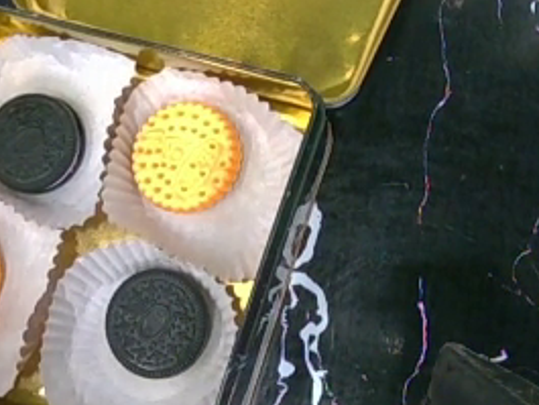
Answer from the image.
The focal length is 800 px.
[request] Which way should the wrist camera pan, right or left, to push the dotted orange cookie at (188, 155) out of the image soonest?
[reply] right
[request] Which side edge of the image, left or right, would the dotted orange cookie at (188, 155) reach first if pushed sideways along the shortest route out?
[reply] left
